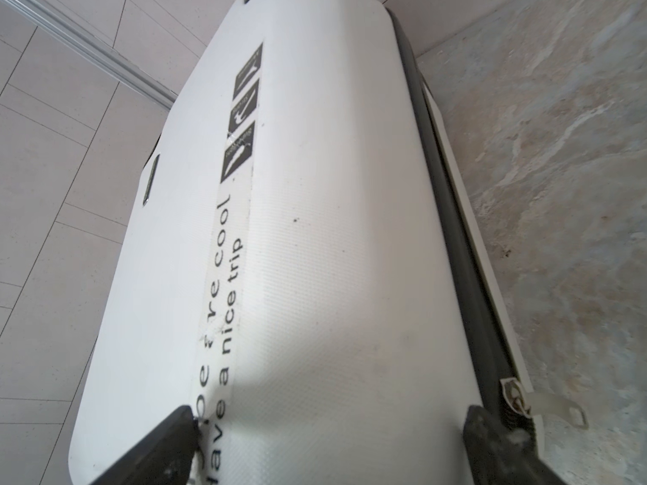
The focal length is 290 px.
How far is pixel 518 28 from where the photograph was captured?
12.62 inches

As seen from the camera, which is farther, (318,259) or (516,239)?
(516,239)

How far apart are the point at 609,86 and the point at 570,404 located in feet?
0.766

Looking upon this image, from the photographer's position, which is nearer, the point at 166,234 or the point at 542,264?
the point at 166,234

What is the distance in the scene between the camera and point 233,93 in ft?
0.583

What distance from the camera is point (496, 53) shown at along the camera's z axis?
32.8 centimetres

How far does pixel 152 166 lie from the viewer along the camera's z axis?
297 millimetres

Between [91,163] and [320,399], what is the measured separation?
0.721m

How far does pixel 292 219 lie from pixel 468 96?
325 millimetres

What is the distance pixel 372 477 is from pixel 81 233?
2.328ft

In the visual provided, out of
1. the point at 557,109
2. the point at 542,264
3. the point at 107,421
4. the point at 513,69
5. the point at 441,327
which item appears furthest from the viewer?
the point at 513,69

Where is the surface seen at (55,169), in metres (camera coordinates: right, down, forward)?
(-0.514, -0.132, 0.555)

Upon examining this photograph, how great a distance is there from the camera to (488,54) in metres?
0.335

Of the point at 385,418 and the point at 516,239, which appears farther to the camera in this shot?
the point at 516,239

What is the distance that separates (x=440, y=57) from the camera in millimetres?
389

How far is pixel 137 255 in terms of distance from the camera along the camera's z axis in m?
0.233

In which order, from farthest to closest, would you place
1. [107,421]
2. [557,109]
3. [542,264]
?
[557,109], [542,264], [107,421]

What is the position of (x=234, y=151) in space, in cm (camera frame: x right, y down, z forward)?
(-4.5, -4.2, 14.7)

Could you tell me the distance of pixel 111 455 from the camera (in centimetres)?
14.7

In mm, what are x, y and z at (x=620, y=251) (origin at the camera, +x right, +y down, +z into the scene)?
(203, 6, 197)

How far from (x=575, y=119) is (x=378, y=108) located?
0.223 meters

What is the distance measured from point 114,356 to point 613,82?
0.428m

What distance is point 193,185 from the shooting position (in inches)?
7.04
